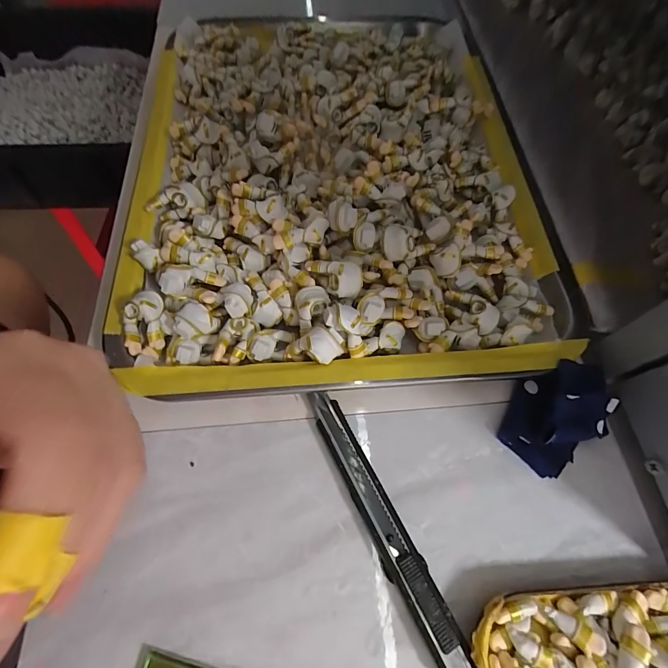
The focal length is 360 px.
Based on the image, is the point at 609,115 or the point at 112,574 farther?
the point at 609,115

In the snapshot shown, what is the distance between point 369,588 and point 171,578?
0.289 ft

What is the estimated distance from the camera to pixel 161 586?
156 mm

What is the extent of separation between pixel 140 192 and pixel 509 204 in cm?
24.1

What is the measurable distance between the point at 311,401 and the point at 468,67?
31.6 centimetres

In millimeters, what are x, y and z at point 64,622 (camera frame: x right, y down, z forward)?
(-115, 123, 151)

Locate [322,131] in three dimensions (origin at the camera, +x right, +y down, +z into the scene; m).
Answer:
(-0.008, -0.136, 0.242)

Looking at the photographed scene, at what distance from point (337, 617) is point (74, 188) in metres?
0.65

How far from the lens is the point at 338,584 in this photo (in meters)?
0.16

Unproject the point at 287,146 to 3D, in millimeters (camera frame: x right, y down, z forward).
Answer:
(-30, -119, 230)

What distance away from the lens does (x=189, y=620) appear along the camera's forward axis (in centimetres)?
15.1

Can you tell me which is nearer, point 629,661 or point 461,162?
point 629,661

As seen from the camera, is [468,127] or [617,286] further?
[468,127]

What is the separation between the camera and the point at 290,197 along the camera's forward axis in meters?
0.22

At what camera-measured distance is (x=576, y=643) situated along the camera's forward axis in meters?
0.14

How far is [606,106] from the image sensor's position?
0.28 m

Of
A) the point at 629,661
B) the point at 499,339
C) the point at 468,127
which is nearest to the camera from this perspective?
the point at 629,661

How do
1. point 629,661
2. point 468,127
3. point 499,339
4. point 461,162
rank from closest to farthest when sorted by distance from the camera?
point 629,661 < point 499,339 < point 461,162 < point 468,127

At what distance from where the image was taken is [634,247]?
0.723ft

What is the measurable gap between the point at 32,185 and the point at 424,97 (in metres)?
0.62

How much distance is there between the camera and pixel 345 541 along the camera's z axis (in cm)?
16.6

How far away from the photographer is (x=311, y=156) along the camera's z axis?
24.1cm

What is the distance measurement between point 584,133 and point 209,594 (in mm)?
376
